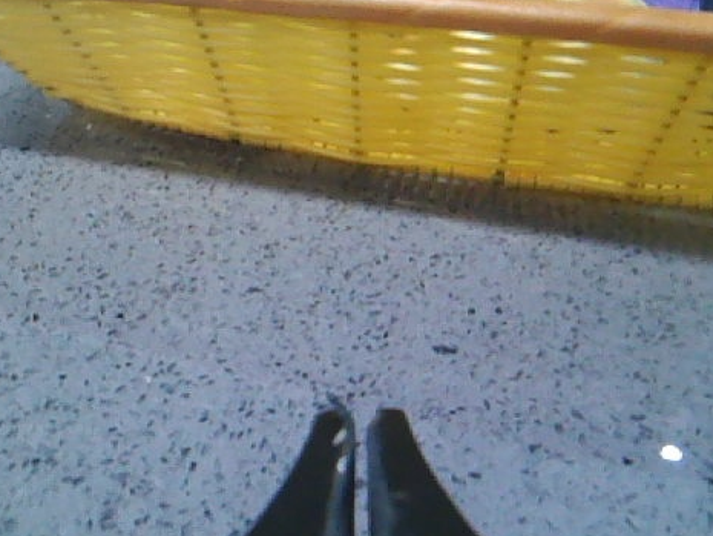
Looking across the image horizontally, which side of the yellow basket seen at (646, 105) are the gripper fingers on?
left
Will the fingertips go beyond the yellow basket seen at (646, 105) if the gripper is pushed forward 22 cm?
yes
